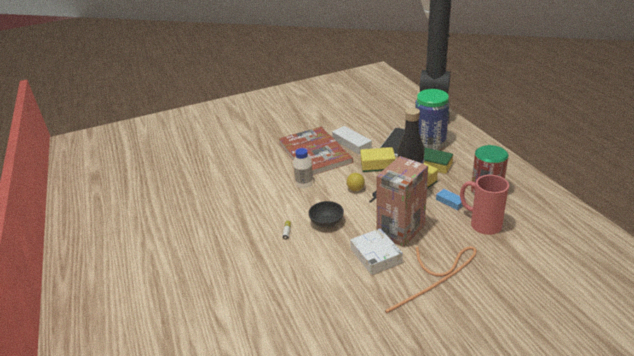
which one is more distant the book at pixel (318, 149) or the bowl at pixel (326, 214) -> the book
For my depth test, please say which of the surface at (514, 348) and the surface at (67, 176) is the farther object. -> the surface at (67, 176)
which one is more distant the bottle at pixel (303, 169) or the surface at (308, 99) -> the surface at (308, 99)
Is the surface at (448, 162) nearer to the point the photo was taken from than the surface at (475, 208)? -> no
